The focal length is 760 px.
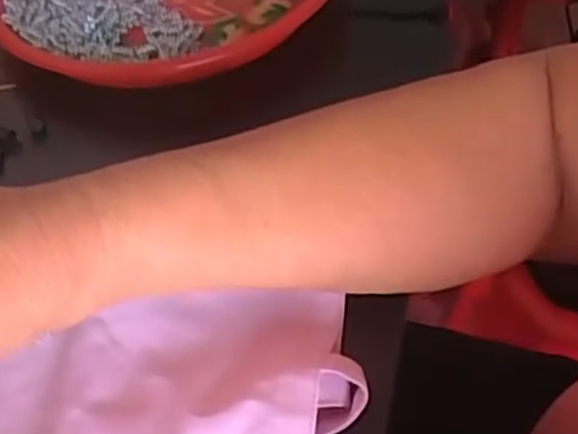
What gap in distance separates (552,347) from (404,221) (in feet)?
1.31

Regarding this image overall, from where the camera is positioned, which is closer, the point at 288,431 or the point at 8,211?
the point at 8,211

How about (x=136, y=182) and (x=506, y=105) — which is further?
(x=506, y=105)

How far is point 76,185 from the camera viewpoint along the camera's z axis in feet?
0.81

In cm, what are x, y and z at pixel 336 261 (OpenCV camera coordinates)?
(1.8, 1.7, 28.8)

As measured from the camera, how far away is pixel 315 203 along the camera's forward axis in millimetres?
277

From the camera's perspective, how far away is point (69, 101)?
1.452ft

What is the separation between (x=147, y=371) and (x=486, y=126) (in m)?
0.17

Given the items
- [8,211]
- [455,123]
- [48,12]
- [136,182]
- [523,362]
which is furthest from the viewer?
[523,362]

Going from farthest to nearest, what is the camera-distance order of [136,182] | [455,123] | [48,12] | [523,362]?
[523,362]
[48,12]
[455,123]
[136,182]

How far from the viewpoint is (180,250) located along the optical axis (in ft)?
0.84

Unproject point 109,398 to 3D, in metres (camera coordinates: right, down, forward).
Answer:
(-0.070, 0.071, 0.293)

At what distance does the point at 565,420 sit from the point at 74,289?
0.33m

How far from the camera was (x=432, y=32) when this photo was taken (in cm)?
48.6

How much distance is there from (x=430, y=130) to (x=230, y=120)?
17.8cm

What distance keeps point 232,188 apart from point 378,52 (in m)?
0.26

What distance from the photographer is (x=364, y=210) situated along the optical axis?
0.935ft

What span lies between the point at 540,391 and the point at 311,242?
0.33 meters

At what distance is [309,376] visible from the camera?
287mm

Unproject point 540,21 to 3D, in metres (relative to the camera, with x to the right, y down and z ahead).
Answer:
(0.495, -0.386, 1.526)

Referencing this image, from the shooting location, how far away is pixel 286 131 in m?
0.29

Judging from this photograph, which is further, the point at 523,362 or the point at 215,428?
the point at 523,362

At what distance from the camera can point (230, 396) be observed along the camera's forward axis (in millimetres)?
287
